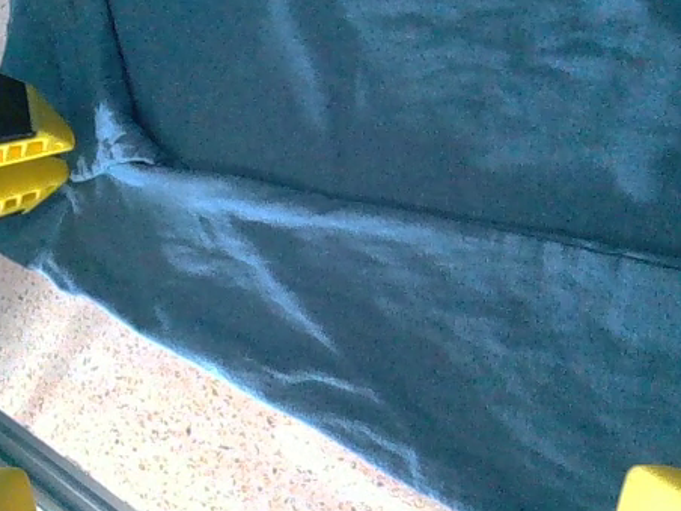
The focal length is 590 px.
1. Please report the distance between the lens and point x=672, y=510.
Point x=672, y=510 sits about 8.1 cm away.
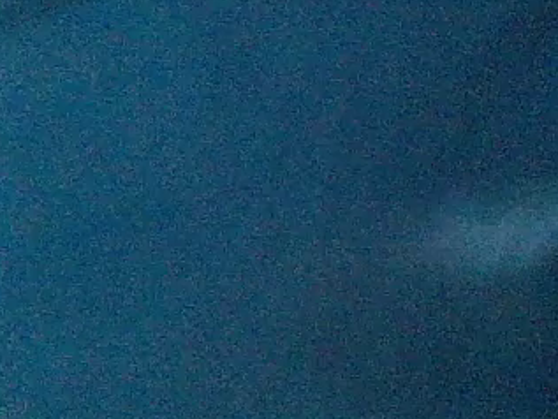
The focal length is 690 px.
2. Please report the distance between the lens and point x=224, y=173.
Point x=224, y=173 sits about 9.7 cm away.
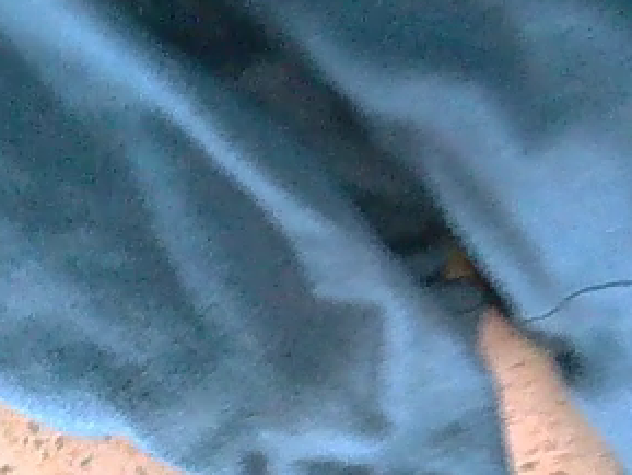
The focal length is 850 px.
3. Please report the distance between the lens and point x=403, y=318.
Point x=403, y=318 sits about 17.5 cm away.
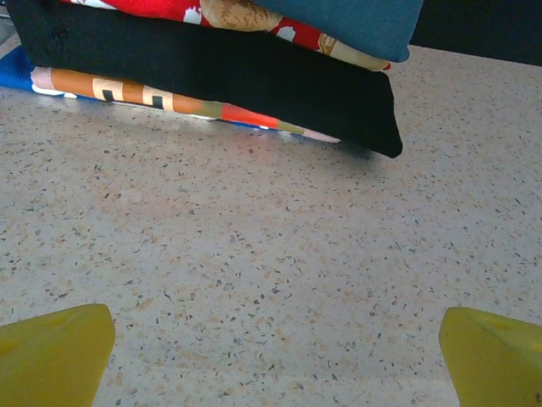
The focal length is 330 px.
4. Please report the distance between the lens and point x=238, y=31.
Point x=238, y=31 sits about 19.9 cm away.
